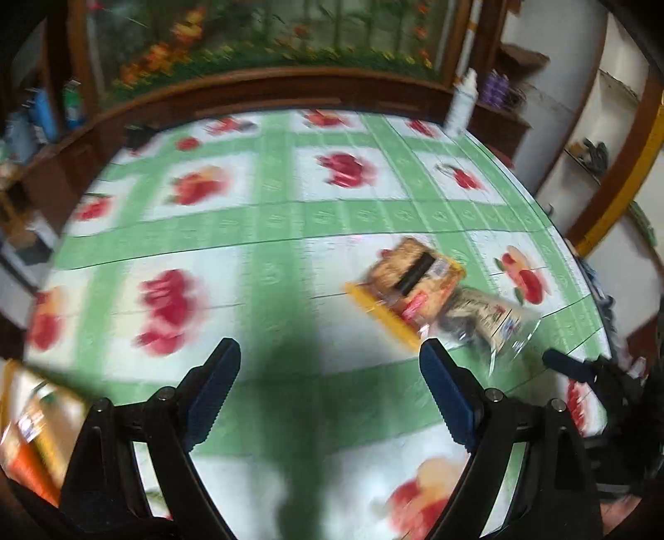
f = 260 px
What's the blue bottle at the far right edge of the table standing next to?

The bottle at the far right edge of the table is white, not blue, and it stands near some purple bottles.

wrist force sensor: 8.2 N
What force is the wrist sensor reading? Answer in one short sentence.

The wrist force sensor reads 8.2 N.

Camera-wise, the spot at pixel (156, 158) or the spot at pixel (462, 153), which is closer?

spot at pixel (156, 158)

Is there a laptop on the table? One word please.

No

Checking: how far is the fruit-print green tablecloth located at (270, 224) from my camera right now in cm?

25.8

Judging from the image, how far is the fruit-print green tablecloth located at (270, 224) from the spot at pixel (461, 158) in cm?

38.5

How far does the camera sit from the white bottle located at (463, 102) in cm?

38.3

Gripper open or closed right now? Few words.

Open, jaws apart

